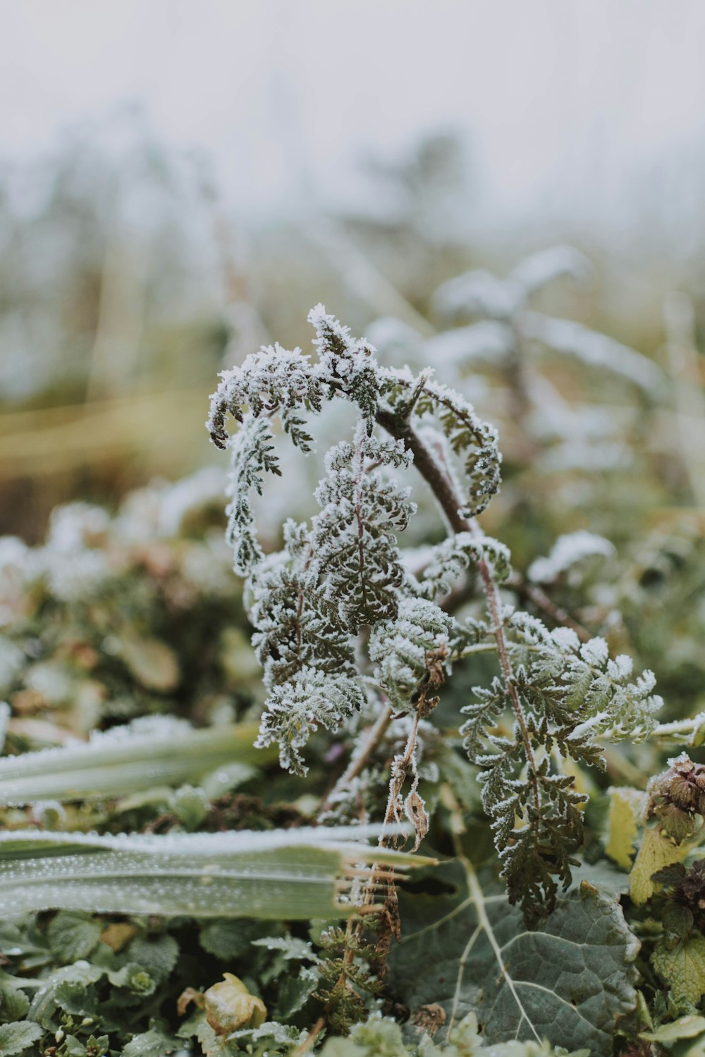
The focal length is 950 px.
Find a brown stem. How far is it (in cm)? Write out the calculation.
Pixel: (487, 581)
Endpoints: (383, 407), (538, 810)
Span in pixels = √((538 − 383)² + (810 − 407)²) = 432 px
Physical span ≈ 14.1 cm
Distance = focal length × physical span ÷ span in pixels = 950 × 14.1 ÷ 432 = 31.0 cm
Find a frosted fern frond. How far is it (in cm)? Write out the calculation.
Pixel: (541, 744)
Endpoints: (514, 900), (573, 632)
Span in pixels = √((573 − 514)² + (900 − 632)²) = 274 px
Physical span ≈ 8.1 cm
Distance = focal length × physical span ÷ span in pixels = 950 × 8.1 ÷ 274 = 28.1 cm
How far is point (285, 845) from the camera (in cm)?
26.9
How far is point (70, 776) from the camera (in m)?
0.339
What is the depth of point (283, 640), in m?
0.285
